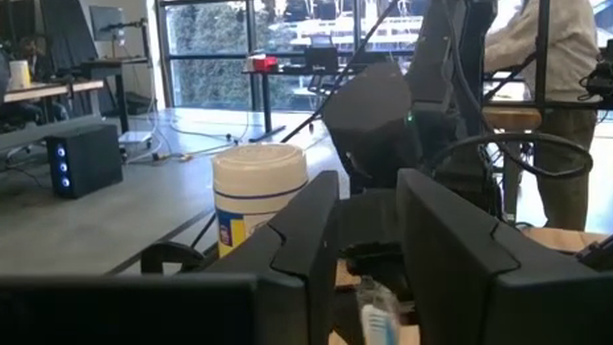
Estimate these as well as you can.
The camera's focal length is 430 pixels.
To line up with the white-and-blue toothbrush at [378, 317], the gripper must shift right.
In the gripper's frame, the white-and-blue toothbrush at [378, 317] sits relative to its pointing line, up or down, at 0.167 meters down.
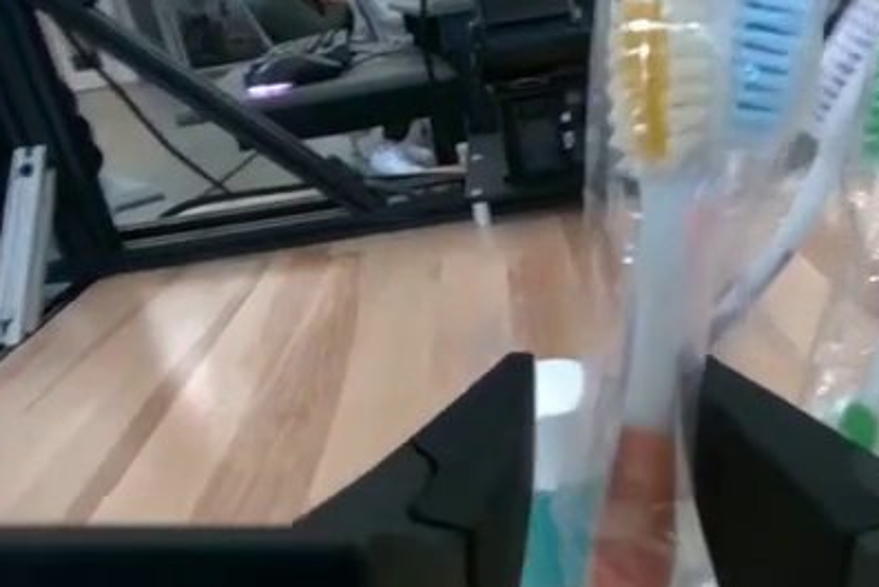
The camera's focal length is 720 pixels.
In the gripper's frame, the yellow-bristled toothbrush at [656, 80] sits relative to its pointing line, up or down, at 0.045 meters up.
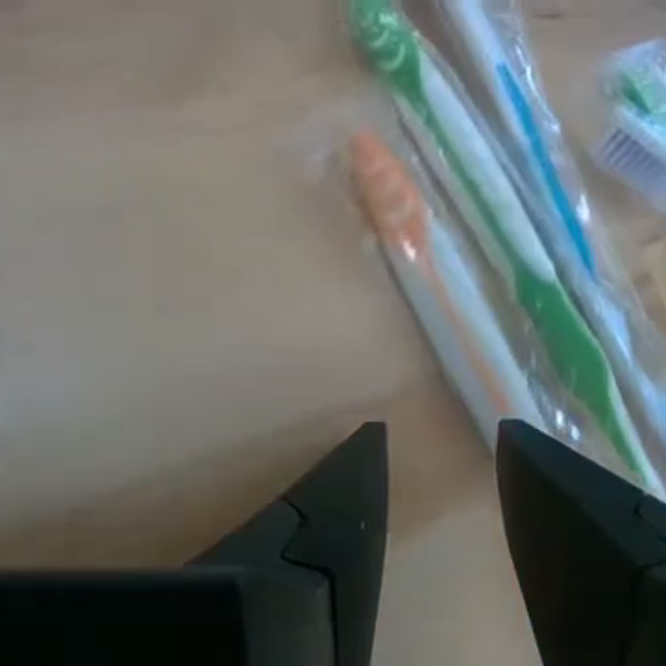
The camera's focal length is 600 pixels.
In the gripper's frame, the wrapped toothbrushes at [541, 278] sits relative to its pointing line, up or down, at 0.019 meters up.
